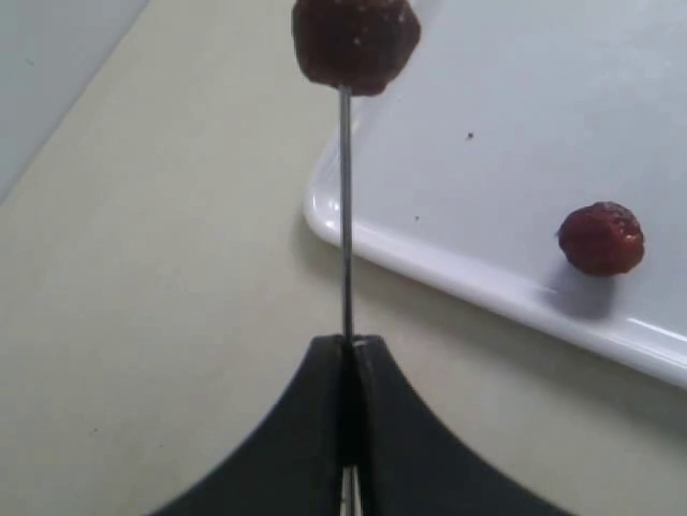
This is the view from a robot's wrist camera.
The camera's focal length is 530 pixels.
- Depth reading at the surface at (581, 104), in mm? Roughly is fine.
- ~229mm.
- closer to camera: the surface at (269, 197) or the surface at (601, 36)?
- The surface at (601, 36).
- I'm trying to tell which is farther from the camera, the surface at (553, 472) or the surface at (188, 415).
- The surface at (188, 415).
- Distance between the surface at (553, 472) and the surface at (269, 197) please
(in mm) Roughly is fine.
- ~187mm.
- Compare the surface at (611, 363) with the surface at (233, 24): which one is closer to the camera?
- The surface at (611, 363).
